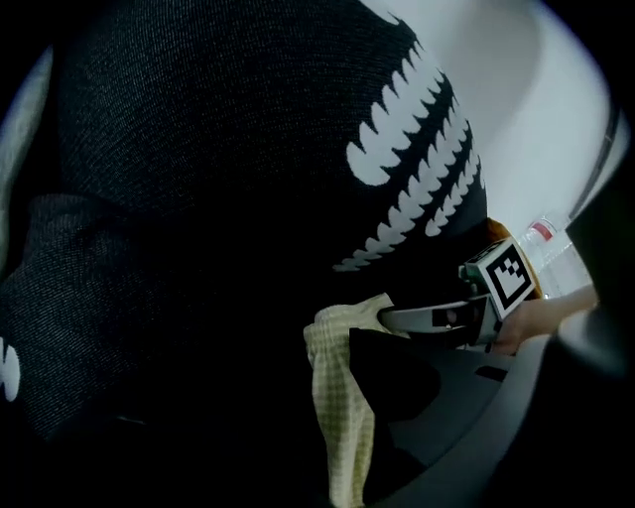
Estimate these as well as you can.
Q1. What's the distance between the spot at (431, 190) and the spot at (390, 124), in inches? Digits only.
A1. 3.3

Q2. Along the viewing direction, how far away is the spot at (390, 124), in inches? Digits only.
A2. 3.3

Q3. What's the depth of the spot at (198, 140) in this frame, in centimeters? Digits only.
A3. 6.4

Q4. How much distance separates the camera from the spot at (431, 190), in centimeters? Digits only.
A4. 12.9

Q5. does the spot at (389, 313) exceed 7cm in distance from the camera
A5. Yes

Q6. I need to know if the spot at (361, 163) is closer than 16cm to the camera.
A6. Yes

